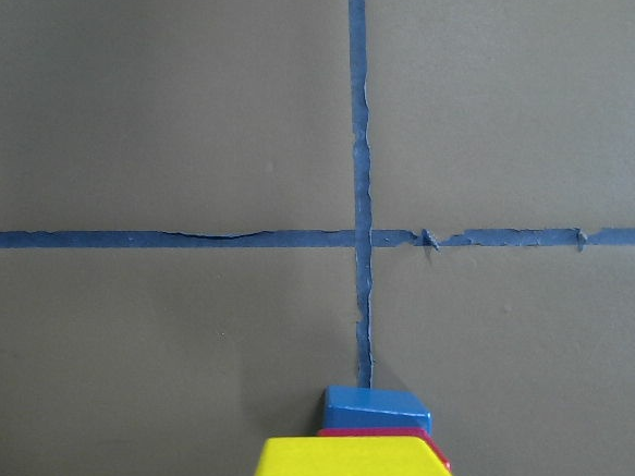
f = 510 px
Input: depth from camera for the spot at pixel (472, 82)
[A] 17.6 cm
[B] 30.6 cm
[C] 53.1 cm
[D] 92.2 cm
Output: B
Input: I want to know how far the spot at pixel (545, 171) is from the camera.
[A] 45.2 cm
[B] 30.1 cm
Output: B
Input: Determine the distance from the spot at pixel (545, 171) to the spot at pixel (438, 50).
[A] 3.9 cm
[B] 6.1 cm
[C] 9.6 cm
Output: C
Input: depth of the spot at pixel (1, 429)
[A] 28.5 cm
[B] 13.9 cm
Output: A
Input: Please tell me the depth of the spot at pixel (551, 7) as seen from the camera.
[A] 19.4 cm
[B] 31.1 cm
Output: B
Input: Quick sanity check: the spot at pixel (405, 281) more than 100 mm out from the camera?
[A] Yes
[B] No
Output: A
